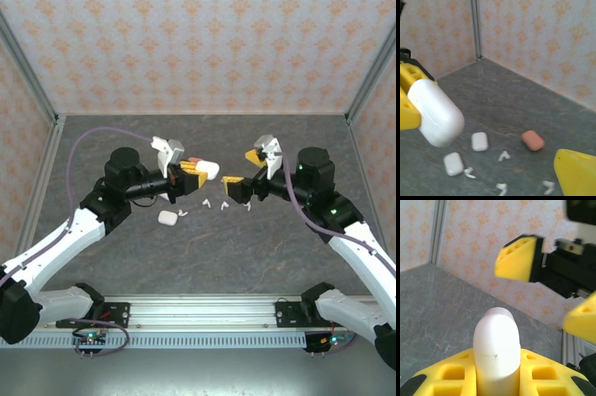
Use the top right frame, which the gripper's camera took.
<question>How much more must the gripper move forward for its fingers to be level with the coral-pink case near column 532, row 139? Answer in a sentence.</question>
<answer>Looking down the gripper's axis, the fingertips are behind the coral-pink case near column 532, row 139 by 28.0 centimetres.</answer>
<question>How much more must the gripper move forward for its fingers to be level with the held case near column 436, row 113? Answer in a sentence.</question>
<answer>Looking down the gripper's axis, the fingertips are behind the held case near column 436, row 113 by 4.0 centimetres.</answer>
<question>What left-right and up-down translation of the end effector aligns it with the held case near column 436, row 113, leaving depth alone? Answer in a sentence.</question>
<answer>Centering the claw on the held case near column 436, row 113 means moving it 3.1 centimetres to the left and 0.4 centimetres up.</answer>
